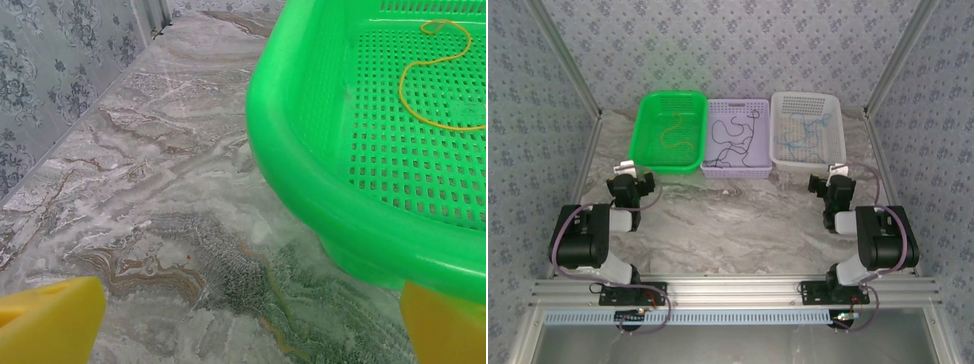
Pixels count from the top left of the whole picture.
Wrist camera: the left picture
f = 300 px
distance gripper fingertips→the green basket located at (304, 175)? Approximately 4.2 cm
